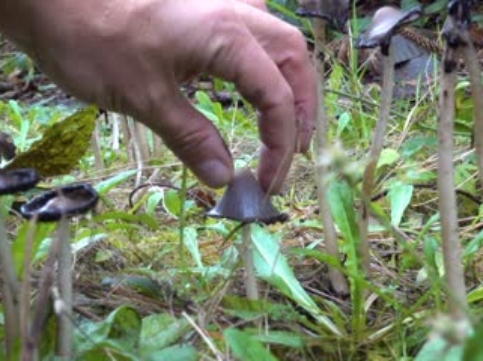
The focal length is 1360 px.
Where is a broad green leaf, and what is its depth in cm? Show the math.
Location: (282, 274)
Edge pixels: (249, 226), (336, 334)
Apparent size = √((336 − 249)² + (334 − 226)²) = 139 px
True size ≈ 6.9 cm
Depth = focal length × true size / apparent size = 1360 × 6.9 / 139 = 67.5 cm
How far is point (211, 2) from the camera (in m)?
0.62
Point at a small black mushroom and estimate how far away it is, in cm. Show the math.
Location: (62, 242)
Edge pixels: (62, 187), (65, 358)
Apparent size = √((65 − 62)² + (358 − 187)²) = 171 px
True size ≈ 6.6 cm
Depth = focal length × true size / apparent size = 1360 × 6.6 / 171 = 52.5 cm
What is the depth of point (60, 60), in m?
0.64
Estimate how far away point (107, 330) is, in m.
0.57
